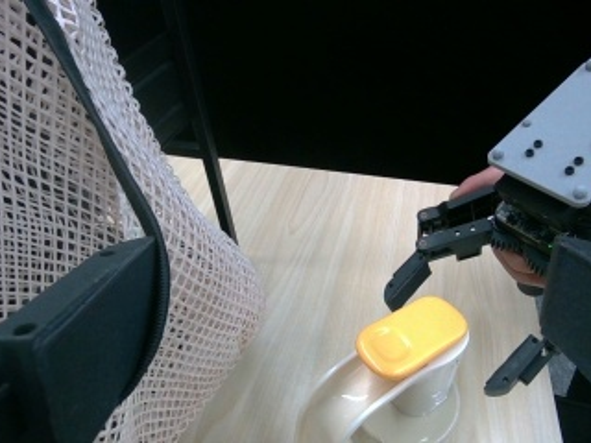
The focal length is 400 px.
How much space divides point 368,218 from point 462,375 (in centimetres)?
20.5

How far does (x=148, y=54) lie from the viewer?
276 millimetres

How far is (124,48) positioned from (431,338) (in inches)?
10.08

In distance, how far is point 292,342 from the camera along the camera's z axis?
0.360 meters

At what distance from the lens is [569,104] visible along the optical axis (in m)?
0.211

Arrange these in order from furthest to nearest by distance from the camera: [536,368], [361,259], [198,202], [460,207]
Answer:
1. [198,202]
2. [361,259]
3. [460,207]
4. [536,368]

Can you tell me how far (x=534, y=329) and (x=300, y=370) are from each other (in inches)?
8.48

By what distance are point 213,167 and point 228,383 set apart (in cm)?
18.3

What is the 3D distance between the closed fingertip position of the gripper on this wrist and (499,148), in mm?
161

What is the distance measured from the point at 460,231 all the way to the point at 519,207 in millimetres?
39

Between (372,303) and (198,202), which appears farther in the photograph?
(198,202)

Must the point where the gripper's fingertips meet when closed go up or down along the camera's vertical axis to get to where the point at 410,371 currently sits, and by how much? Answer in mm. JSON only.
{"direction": "down", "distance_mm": 53}

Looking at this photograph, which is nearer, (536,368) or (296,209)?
(536,368)

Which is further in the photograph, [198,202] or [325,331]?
[198,202]

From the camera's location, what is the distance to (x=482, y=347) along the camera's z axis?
341 mm

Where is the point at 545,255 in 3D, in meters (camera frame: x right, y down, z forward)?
(0.155, 0.021, 0.238)

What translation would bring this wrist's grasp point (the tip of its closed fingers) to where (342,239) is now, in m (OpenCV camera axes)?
(0.037, 0.012, 0.337)

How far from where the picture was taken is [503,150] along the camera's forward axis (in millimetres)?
225

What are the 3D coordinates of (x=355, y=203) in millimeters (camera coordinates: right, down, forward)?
(75, -22, 492)

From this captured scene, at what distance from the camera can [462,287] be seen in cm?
39.0

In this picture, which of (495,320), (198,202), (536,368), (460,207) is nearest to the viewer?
(536,368)

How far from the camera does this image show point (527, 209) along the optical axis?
23.9 cm

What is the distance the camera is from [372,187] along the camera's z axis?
51.4cm

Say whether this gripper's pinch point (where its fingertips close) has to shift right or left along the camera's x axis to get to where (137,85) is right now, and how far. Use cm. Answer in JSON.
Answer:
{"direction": "left", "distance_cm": 12.1}

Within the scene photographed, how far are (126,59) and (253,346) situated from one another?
246mm

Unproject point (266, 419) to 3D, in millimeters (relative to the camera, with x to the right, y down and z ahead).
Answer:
(-22, 154, 312)

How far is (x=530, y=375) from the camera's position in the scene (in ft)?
0.706
